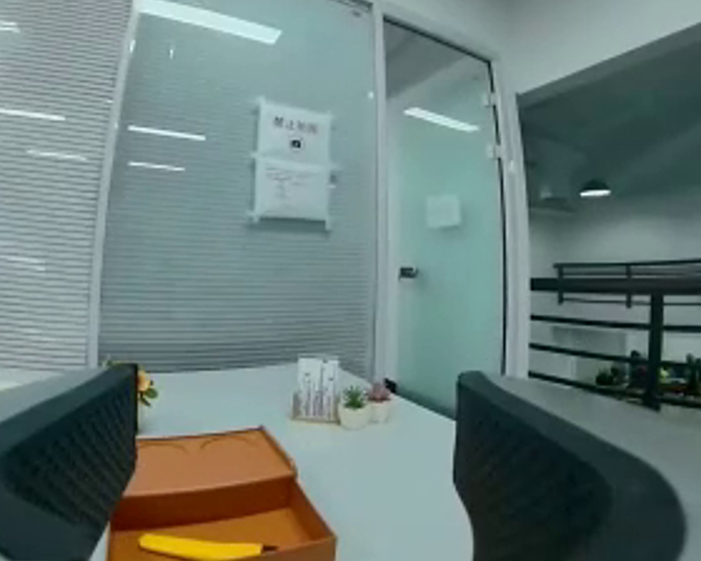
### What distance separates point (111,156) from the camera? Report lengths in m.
1.014 meters.

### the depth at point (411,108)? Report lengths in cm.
169.6 centimeters.

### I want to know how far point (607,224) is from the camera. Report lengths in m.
4.719 meters.

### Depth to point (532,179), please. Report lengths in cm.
417.6 centimeters.

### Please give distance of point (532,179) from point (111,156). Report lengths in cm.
436.2 centimeters.

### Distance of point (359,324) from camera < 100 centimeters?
No.

